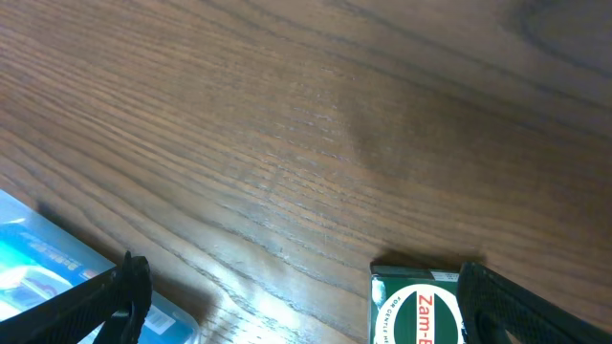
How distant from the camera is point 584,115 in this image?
0.194m

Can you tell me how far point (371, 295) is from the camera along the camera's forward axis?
0.189 m

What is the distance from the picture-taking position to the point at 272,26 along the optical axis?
23.0 centimetres

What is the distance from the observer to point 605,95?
0.193m

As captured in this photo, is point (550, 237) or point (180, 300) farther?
point (180, 300)

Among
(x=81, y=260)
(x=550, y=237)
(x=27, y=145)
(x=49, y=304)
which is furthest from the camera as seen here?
(x=27, y=145)

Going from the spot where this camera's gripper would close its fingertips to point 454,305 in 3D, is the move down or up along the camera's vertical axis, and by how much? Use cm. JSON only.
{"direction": "down", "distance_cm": 4.3}

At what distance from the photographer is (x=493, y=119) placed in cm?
20.3

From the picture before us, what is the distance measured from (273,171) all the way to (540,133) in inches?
7.01

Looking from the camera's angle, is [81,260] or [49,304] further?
[81,260]

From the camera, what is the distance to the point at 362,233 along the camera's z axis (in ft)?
0.699

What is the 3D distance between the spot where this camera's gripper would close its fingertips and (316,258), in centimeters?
12.6

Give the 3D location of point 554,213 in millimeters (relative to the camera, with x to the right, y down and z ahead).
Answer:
(159, 27, 195)

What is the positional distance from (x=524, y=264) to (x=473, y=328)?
14.1 centimetres

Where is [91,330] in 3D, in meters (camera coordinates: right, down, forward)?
(-0.045, 0.034, 0.065)

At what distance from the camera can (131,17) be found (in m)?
0.250

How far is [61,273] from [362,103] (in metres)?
0.245

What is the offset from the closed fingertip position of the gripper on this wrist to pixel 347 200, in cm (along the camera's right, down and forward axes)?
(3.1, -1.4, 12.1)

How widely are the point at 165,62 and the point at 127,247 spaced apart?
0.487ft

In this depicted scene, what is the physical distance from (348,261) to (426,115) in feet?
0.371

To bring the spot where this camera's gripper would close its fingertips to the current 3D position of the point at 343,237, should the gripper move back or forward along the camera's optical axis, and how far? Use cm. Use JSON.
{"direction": "forward", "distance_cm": 12.0}

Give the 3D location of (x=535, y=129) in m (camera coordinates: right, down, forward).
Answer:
(0.150, -0.027, 0.199)

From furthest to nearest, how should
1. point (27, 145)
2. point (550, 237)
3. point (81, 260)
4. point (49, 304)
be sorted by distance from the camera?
1. point (27, 145)
2. point (81, 260)
3. point (550, 237)
4. point (49, 304)

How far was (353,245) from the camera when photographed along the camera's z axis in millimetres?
214

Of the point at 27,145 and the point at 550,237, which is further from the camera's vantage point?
the point at 27,145

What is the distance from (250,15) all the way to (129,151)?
0.141 metres

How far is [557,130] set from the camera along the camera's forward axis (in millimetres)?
196
